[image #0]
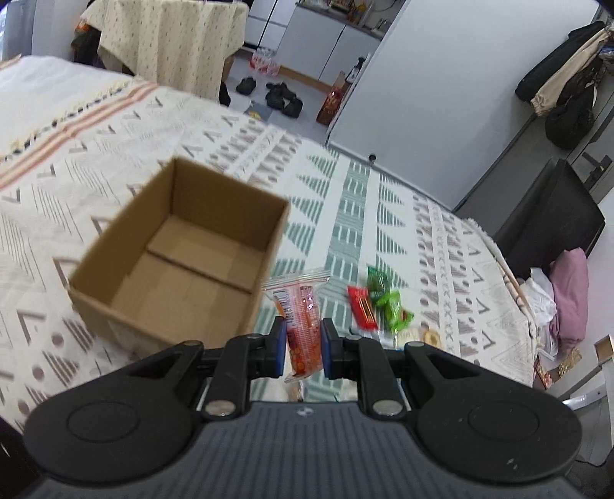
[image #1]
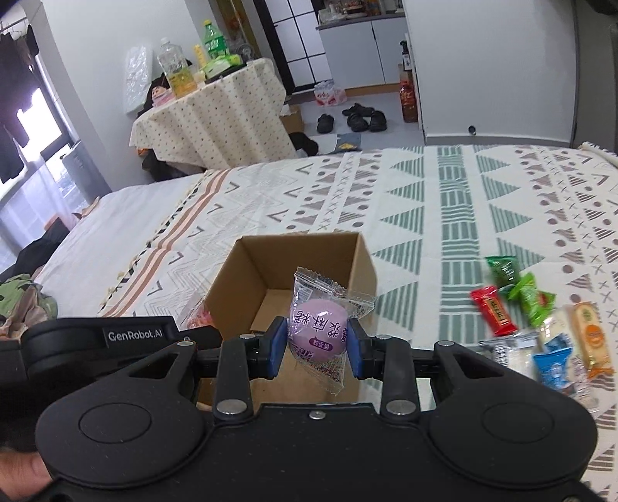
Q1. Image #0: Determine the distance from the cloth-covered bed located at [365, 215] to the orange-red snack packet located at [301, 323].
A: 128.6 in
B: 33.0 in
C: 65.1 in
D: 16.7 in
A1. D: 16.7 in

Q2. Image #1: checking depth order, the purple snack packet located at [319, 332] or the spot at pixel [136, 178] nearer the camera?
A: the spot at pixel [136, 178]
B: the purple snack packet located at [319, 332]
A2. B: the purple snack packet located at [319, 332]

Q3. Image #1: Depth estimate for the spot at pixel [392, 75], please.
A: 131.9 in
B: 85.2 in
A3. B: 85.2 in

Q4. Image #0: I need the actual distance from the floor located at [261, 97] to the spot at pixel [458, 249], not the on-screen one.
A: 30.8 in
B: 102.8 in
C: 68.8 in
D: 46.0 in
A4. C: 68.8 in

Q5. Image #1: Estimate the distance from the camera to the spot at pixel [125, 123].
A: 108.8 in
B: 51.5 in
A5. B: 51.5 in

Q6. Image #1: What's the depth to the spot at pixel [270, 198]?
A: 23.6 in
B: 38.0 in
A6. A: 23.6 in

